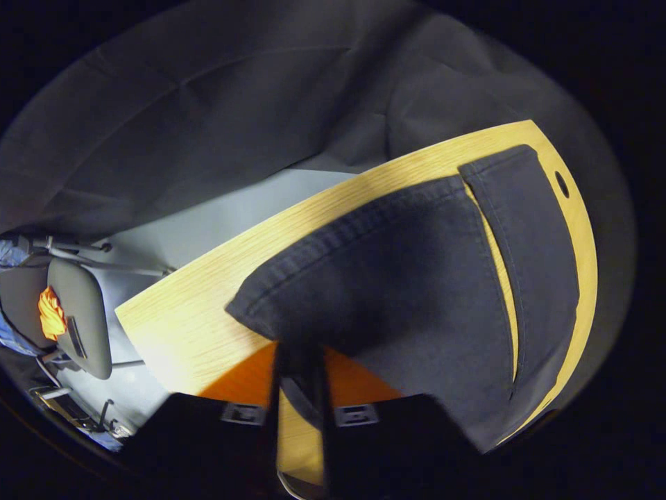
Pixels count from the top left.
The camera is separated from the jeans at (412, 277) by 15.6 centimeters.
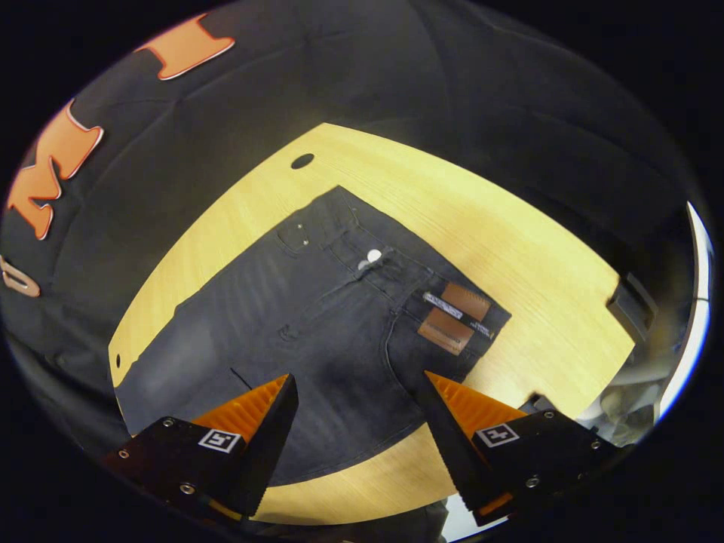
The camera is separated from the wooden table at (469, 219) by 27.9 centimeters.
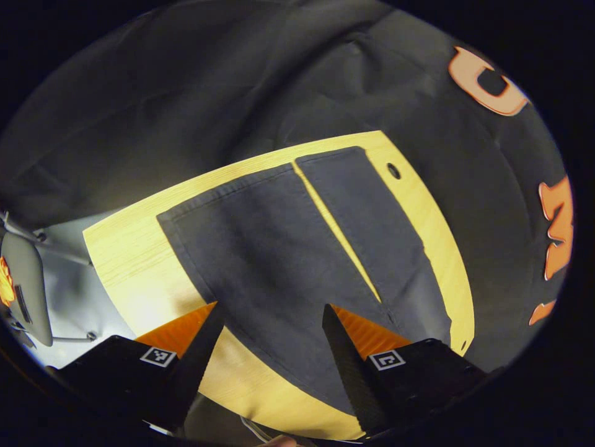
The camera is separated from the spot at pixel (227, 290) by 21.4 centimeters.
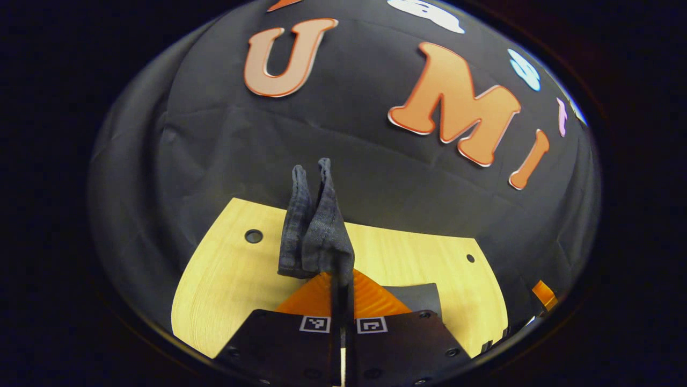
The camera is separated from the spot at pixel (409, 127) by 39.5 centimeters.
